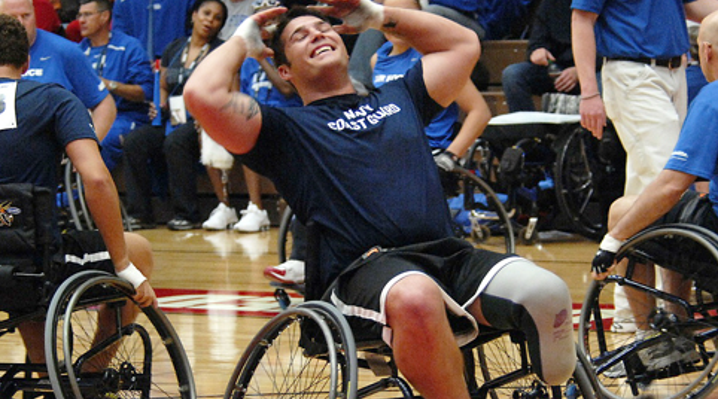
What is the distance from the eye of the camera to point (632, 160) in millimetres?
8795

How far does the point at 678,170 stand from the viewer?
721cm

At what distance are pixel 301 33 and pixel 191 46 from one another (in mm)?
9641

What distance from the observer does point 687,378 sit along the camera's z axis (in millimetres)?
7920

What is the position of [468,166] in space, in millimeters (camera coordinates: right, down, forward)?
(541, -166, 12503)

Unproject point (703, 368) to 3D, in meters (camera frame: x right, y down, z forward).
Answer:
(0.97, 0.48, 7.17)

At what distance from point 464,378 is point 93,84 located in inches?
193

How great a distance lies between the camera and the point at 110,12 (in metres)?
17.5

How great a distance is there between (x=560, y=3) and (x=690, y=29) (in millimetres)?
1395

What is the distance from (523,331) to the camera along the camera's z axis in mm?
5156

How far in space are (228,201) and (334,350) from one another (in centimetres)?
1080

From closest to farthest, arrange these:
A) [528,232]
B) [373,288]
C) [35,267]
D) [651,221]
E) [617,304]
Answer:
[373,288], [35,267], [651,221], [617,304], [528,232]

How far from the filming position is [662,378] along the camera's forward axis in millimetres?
7285

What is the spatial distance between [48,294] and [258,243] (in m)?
8.09

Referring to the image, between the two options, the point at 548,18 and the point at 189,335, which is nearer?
the point at 189,335

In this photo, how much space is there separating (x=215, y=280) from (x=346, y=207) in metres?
6.42

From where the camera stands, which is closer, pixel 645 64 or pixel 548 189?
pixel 645 64

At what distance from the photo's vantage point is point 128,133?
16.0 m

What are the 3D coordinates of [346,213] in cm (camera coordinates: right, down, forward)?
(-3, 3, 561)

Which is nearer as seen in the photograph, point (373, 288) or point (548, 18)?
point (373, 288)

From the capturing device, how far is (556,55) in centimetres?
1432

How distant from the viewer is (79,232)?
667cm

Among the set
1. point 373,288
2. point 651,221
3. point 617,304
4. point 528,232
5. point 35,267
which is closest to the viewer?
point 373,288
